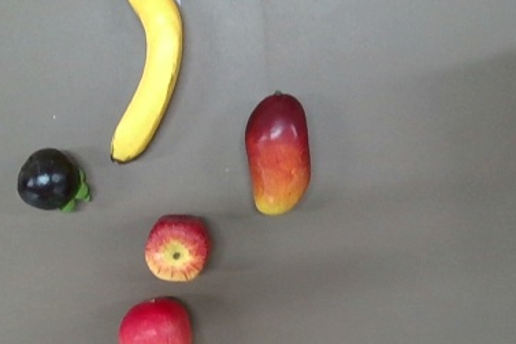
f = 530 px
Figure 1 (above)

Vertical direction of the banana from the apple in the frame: up
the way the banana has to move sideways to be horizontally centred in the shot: right.
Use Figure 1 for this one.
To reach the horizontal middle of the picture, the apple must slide right.
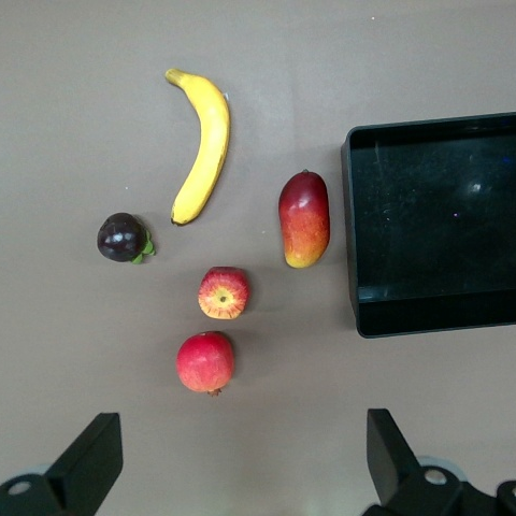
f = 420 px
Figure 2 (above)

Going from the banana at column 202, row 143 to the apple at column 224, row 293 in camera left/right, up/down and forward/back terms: 2 cm to the right, 18 cm down and 2 cm forward.
